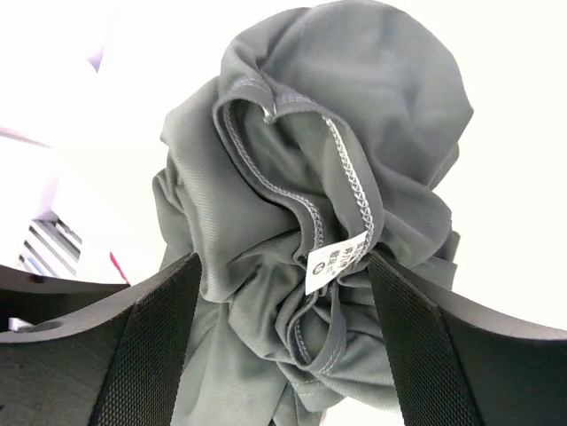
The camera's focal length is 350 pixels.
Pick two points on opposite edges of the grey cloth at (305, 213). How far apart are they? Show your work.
Real size ≈ 16.6 cm
Edges: (158, 213), (450, 213)
Apparent size = 450 - 158 = 292 px
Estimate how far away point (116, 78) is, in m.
0.536
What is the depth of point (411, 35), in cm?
19.0
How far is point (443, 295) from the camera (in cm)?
9.6
